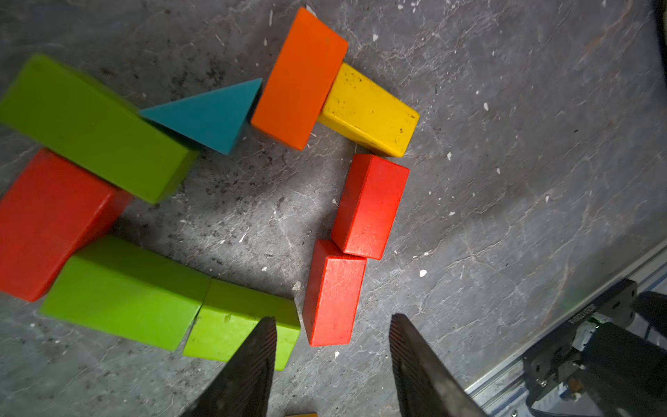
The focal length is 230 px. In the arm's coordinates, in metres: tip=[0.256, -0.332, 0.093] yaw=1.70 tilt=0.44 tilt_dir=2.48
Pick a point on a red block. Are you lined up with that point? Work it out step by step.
Red block: pixel (337, 270)
Where the gripper would land: (298, 257)
Error right in the image ~ 0.020 m
Error up in the image ~ 0.000 m
Image right, in the arm's axes = (cos(yaw), sin(yaw)) = (cos(1.70), sin(1.70)) = (-0.129, 0.992)
Image up, in the arm's axes = (-sin(yaw), cos(yaw)) = (-0.992, -0.129)
Move = error right * image right + error up * image up = 0.020 * (-0.129, 0.992) + 0.000 * (-0.992, -0.129) = (-0.003, 0.020) m
New position = tip + move = (0.256, -0.332) + (-0.003, 0.020) = (0.253, -0.312) m
Distance to move = sqrt((-0.003)**2 + 0.020**2) = 0.02022 m
Lined up (within 0.02 m)? 0.02022 >= 0.02, so no
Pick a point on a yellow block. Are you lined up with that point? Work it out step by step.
Yellow block: pixel (364, 113)
Where the gripper would land: (298, 257)
Error right in the image ~ 0.036 m
Error up in the image ~ 0.089 m
Image right, in the arm's axes = (cos(yaw), sin(yaw)) = (cos(1.70), sin(1.70)) = (-0.129, 0.992)
Image up, in the arm's axes = (-sin(yaw), cos(yaw)) = (-0.992, -0.129)
Move = error right * image right + error up * image up = 0.036 * (-0.129, 0.992) + 0.089 * (-0.992, -0.129) = (-0.093, 0.024) m
New position = tip + move = (0.256, -0.332) + (-0.093, 0.024) = (0.163, -0.308) m
Distance to move = sqrt((-0.093)**2 + 0.024**2) = 0.096 m
Lined up (within 0.02 m)? 0.096 >= 0.02, so no
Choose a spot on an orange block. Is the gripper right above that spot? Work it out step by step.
Orange block: pixel (299, 83)
Where the gripper would land: (298, 257)
Error right in the image ~ -0.002 m
Error up in the image ~ 0.101 m
Image right, in the arm's axes = (cos(yaw), sin(yaw)) = (cos(1.70), sin(1.70)) = (-0.129, 0.992)
Image up, in the arm's axes = (-sin(yaw), cos(yaw)) = (-0.992, -0.129)
Move = error right * image right + error up * image up = -0.002 * (-0.129, 0.992) + 0.101 * (-0.992, -0.129) = (-0.100, -0.015) m
New position = tip + move = (0.256, -0.332) + (-0.100, -0.015) = (0.156, -0.347) m
Distance to move = sqrt((-0.100)**2 + (-0.015)**2) = 0.101 m
Lined up (within 0.02 m)? 0.101 >= 0.02, so no
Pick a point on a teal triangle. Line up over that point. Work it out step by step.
Teal triangle: pixel (209, 116)
Where the gripper would land: (298, 257)
Error right in the image ~ -0.044 m
Error up in the image ~ 0.084 m
Image right, in the arm's axes = (cos(yaw), sin(yaw)) = (cos(1.70), sin(1.70)) = (-0.129, 0.992)
Image up, in the arm's axes = (-sin(yaw), cos(yaw)) = (-0.992, -0.129)
Move = error right * image right + error up * image up = -0.044 * (-0.129, 0.992) + 0.084 * (-0.992, -0.129) = (-0.078, -0.054) m
New position = tip + move = (0.256, -0.332) + (-0.078, -0.054) = (0.178, -0.386) m
Distance to move = sqrt((-0.078)**2 + (-0.054)**2) = 0.095 m
Lined up to begin with (within 0.02 m)? 0.095 >= 0.02, so no
